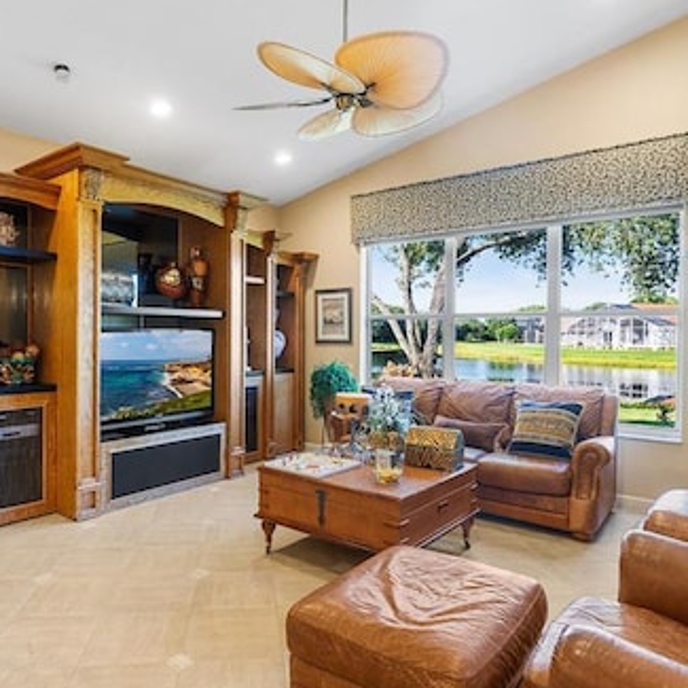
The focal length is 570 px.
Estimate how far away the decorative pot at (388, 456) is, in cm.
305.9
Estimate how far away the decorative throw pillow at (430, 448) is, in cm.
331.2
